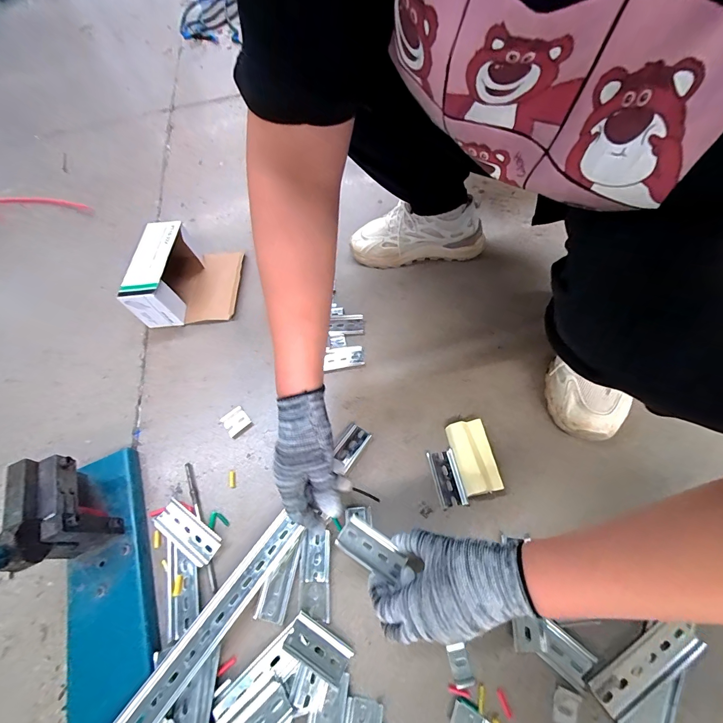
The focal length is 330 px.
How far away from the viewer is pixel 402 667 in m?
0.345

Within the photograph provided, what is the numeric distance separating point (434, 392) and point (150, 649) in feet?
1.478

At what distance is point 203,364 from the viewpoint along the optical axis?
0.551m

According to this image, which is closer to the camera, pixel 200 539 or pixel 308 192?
pixel 308 192

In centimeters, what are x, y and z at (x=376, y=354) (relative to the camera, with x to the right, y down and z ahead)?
(2.4, -1.2, 54.9)

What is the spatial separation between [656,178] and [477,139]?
0.342ft

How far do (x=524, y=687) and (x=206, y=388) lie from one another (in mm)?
540

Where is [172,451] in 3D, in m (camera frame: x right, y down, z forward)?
(-0.272, 0.130, 0.472)

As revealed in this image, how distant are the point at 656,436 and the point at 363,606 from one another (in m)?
0.437

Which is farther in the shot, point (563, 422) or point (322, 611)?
point (563, 422)

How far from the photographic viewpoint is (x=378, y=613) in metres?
0.300

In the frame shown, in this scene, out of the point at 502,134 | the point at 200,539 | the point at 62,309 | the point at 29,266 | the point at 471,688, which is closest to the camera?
the point at 502,134

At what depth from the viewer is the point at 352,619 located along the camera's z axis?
0.366 m

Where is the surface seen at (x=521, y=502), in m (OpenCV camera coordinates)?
(0.203, 0.180, 0.415)

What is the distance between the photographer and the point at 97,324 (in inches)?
39.34

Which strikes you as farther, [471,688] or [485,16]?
[471,688]

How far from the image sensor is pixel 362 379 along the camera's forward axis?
0.526 metres

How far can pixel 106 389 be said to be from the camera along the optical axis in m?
0.534

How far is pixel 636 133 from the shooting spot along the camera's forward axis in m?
0.141

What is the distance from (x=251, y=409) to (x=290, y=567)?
0.222 meters

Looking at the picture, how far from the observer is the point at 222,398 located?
1.689 feet

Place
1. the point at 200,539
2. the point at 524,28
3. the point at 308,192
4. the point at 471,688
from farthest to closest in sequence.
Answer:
1. the point at 200,539
2. the point at 471,688
3. the point at 308,192
4. the point at 524,28

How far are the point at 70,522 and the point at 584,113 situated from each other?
52.9 cm
